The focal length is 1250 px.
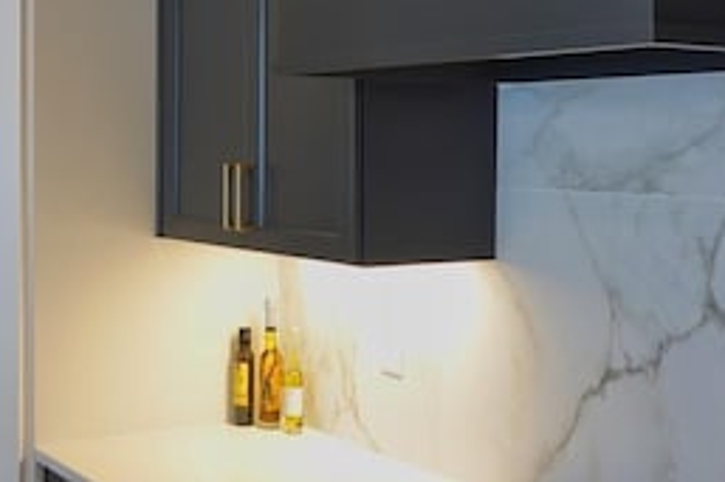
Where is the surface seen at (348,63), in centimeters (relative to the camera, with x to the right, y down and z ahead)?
(-2, -26, 184)

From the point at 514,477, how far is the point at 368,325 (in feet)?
1.67

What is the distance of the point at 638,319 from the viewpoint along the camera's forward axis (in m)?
2.01

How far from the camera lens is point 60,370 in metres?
2.64

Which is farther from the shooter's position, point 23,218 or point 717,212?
point 23,218

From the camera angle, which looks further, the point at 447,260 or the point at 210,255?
the point at 210,255

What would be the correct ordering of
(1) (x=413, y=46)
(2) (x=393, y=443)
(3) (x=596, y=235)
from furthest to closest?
(2) (x=393, y=443), (3) (x=596, y=235), (1) (x=413, y=46)

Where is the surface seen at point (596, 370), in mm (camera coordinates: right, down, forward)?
(381, 212, 2091)

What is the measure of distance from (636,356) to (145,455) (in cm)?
106

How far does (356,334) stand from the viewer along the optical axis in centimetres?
266

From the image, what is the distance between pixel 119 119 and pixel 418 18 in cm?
117

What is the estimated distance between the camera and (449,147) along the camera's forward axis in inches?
88.5

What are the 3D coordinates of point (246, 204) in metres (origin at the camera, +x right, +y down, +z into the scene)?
(-0.23, -0.07, 2.46)

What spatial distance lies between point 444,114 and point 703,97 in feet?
1.64

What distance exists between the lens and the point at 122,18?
270cm

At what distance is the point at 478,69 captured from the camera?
78.2 inches

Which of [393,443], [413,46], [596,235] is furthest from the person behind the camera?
[393,443]

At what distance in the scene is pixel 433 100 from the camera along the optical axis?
2239 mm

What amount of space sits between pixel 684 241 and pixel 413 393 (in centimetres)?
74

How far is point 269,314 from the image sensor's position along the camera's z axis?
9.55ft

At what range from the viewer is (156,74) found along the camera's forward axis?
275 cm

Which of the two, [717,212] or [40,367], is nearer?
[717,212]

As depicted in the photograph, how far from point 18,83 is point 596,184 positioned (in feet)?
4.04
